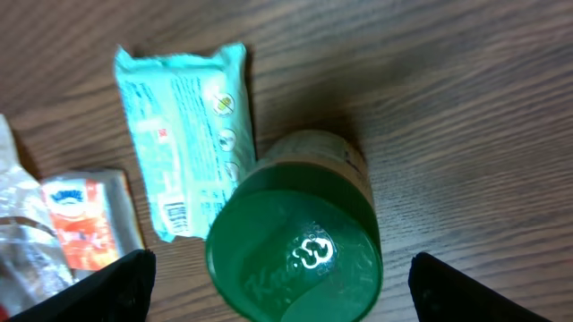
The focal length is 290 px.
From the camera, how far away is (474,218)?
0.169m

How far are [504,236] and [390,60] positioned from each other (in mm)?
123

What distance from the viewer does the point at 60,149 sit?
0.704ft

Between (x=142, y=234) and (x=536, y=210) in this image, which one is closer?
(x=536, y=210)

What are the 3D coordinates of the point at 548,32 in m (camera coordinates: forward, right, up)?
(0.134, 0.122, 0.059)

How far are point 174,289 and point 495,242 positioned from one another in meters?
0.235

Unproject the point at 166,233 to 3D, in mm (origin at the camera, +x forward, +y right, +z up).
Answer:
(199, -81, -50)

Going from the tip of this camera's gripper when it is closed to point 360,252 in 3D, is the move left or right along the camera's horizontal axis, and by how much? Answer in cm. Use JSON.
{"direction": "right", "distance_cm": 2.5}

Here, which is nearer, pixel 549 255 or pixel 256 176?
pixel 256 176

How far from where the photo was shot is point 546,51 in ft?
0.446

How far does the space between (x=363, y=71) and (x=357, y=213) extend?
0.089m

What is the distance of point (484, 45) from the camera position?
14.0 centimetres

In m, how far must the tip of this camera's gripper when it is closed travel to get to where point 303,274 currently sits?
0.013

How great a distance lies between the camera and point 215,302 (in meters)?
0.235

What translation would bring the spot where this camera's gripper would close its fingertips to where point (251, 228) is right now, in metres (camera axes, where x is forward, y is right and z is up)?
(0.009, -0.011, 0.010)

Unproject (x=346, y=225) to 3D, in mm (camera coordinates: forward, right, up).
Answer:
(94, 20, -21)

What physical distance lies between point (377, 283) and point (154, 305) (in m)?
0.227

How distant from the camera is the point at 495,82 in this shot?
0.144 meters

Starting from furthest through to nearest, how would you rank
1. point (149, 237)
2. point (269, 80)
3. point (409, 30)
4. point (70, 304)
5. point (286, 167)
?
point (149, 237)
point (269, 80)
point (409, 30)
point (286, 167)
point (70, 304)

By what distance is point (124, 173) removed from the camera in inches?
8.22

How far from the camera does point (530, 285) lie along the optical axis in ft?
0.576

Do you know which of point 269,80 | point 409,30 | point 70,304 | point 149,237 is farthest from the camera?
point 149,237

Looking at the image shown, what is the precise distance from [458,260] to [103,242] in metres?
0.236

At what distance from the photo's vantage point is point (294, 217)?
0.320 feet

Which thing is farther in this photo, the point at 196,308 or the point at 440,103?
the point at 196,308

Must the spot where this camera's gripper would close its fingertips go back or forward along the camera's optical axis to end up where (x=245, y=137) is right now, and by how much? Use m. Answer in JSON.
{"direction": "forward", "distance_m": 0.071}

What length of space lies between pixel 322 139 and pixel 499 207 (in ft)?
0.363
